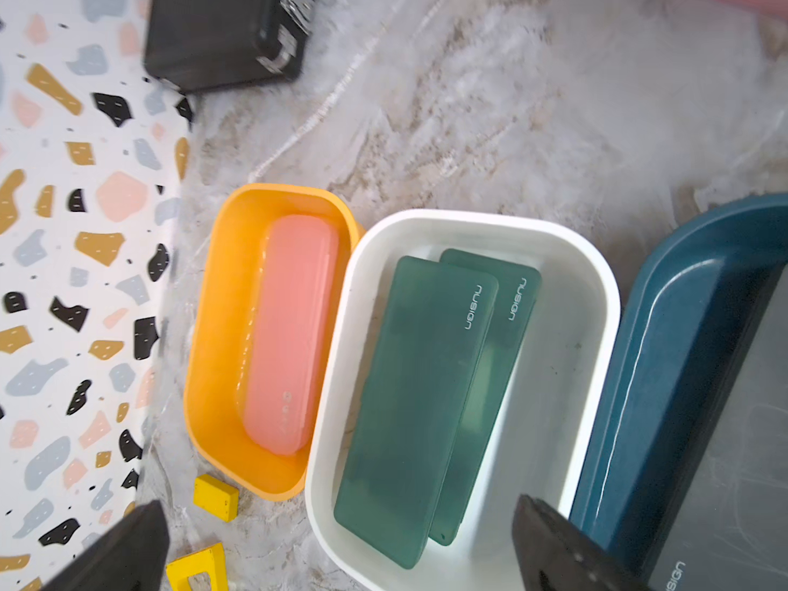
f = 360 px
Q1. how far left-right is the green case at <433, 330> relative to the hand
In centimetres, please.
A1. Right 6.3 centimetres

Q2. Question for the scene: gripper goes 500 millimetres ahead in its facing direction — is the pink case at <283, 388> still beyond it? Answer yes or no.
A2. No

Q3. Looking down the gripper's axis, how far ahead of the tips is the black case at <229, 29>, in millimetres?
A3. 368 millimetres

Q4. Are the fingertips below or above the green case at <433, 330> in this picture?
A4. Below

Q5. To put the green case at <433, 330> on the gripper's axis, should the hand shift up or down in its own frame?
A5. Down

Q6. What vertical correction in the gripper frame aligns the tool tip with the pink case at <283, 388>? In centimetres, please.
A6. Down 13.1 centimetres

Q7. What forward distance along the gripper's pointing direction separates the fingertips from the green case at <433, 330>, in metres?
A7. 0.152 metres

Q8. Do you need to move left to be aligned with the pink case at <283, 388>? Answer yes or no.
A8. Yes

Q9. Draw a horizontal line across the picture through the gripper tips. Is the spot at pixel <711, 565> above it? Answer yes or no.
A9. No

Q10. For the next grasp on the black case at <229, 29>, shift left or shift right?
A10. Left

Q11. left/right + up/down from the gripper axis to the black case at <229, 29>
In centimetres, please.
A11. Left 10.7 centimetres and up 16.0 centimetres

